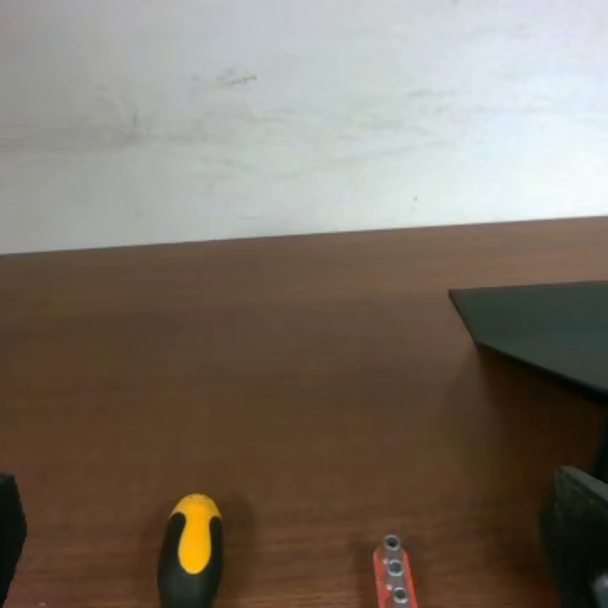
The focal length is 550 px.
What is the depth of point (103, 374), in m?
0.415
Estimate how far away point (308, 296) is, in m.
0.501
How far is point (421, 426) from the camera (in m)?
0.350
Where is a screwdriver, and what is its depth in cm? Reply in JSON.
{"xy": [191, 554], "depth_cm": 24.5}
